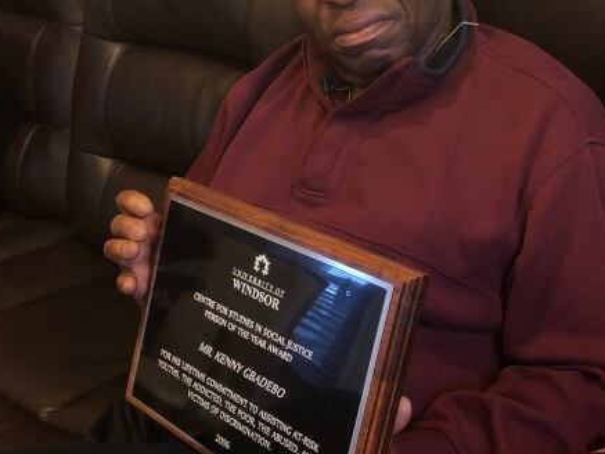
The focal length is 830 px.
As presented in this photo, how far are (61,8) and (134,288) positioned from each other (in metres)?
0.90

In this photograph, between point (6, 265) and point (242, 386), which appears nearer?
point (242, 386)

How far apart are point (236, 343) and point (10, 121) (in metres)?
1.23

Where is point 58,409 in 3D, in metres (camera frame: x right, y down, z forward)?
(-0.36, 0.27, 1.24)

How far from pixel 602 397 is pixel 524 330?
10 centimetres

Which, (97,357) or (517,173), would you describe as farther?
(97,357)

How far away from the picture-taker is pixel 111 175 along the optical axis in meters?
1.63

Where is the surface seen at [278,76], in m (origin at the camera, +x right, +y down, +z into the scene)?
(-0.03, -0.21, 1.14)

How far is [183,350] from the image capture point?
894 mm

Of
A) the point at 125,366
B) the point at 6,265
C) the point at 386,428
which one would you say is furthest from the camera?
the point at 6,265

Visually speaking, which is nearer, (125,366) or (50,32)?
(125,366)

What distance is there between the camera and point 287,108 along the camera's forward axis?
108cm

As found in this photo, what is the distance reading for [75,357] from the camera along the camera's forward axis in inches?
53.0

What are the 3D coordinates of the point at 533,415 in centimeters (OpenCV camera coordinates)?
(22, 18, 80)

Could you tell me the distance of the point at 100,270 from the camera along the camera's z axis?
63.9 inches

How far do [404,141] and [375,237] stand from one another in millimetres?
113

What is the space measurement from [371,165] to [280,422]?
1.00 feet

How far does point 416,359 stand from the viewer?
34.8 inches

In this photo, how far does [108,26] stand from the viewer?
1.60 m

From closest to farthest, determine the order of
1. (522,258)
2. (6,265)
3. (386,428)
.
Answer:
(386,428), (522,258), (6,265)

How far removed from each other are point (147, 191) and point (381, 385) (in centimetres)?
95

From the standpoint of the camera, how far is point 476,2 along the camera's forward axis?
1055 millimetres

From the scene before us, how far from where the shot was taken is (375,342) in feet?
2.25
